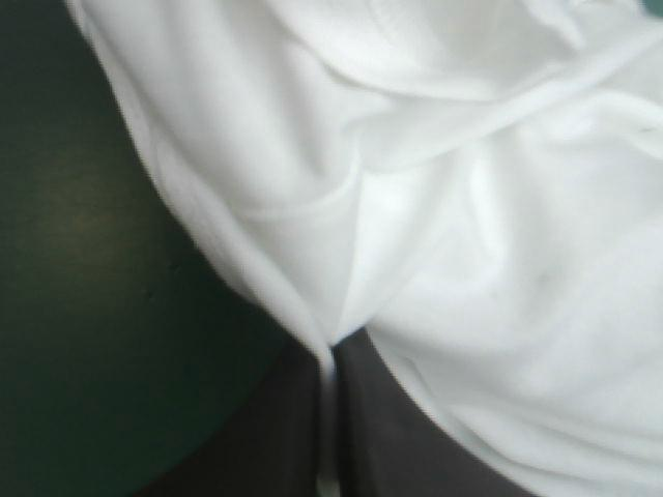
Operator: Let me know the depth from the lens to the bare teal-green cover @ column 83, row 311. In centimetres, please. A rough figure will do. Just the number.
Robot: 17
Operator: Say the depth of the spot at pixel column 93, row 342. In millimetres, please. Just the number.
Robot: 172
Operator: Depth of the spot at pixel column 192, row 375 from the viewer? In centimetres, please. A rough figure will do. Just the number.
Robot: 18
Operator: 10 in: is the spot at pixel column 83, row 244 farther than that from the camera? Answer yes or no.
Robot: No
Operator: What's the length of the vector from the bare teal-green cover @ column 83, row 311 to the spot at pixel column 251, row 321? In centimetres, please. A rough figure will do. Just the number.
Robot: 5
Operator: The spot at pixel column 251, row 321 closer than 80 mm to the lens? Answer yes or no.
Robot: No
